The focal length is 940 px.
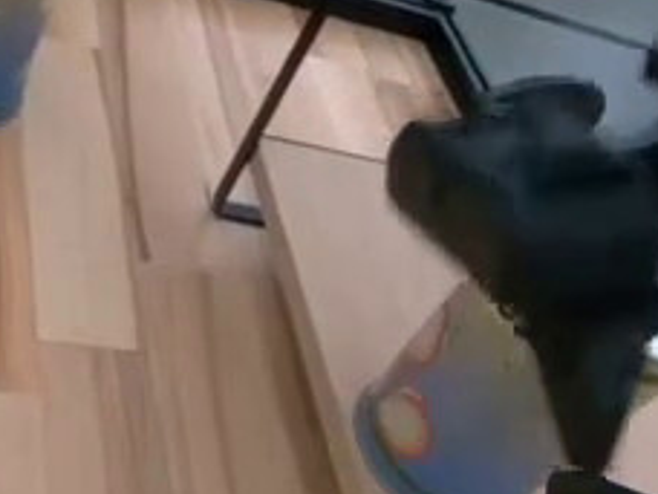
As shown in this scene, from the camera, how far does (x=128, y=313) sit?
1.245 feet

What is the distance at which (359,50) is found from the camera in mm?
638

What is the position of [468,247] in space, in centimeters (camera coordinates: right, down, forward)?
(2.6, 0.0, 18.7)

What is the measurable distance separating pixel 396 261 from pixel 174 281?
3.79 inches

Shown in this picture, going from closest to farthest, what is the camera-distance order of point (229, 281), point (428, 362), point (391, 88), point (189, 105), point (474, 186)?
point (474, 186)
point (428, 362)
point (229, 281)
point (189, 105)
point (391, 88)

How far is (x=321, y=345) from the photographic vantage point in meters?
0.35

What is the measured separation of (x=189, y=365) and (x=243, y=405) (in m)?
0.03

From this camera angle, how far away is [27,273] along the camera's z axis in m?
0.37

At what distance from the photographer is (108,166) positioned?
44.0 cm

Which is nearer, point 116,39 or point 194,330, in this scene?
point 194,330

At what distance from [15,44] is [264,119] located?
112 millimetres

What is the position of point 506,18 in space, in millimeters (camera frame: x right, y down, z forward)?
(533, -704, 3133)

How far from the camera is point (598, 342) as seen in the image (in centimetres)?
21.3

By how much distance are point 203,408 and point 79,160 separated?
142 mm

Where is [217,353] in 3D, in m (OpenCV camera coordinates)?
(-0.047, 0.045, 0.388)

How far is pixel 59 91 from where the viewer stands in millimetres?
462

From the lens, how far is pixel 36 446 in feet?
1.03

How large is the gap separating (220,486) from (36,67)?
24.4 centimetres

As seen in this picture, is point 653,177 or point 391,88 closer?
point 653,177

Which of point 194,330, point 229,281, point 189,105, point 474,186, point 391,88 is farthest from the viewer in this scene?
point 391,88

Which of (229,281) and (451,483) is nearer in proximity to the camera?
(451,483)

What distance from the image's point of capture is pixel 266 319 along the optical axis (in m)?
0.42

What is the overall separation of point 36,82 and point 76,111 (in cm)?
2.6
